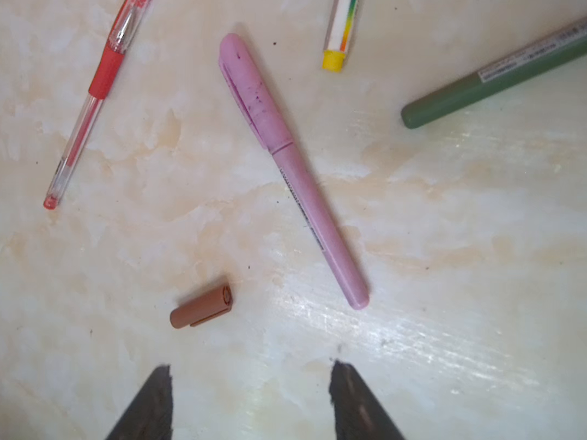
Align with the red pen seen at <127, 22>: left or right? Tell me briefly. Left, I think.
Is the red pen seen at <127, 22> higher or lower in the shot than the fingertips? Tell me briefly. The red pen seen at <127, 22> is higher in the shot.
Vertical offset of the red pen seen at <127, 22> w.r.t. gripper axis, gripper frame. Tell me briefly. The red pen seen at <127, 22> is 6.7 cm up.
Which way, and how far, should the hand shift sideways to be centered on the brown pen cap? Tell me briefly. About 2.5 cm left.
